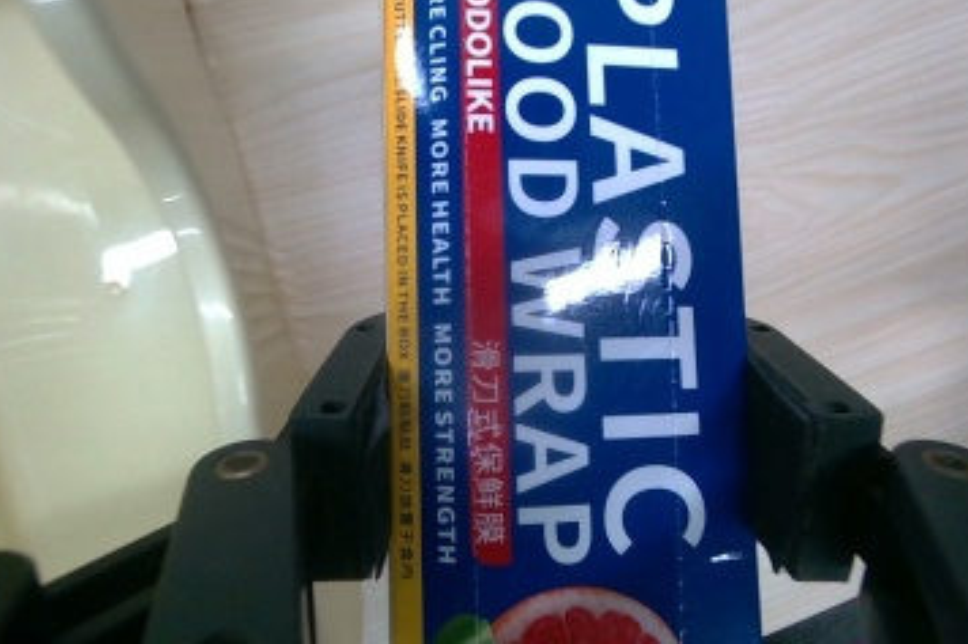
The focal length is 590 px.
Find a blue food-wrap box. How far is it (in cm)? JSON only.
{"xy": [566, 311], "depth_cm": 8.7}
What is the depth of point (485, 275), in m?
0.09
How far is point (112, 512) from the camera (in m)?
0.28
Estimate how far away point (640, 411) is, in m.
0.09
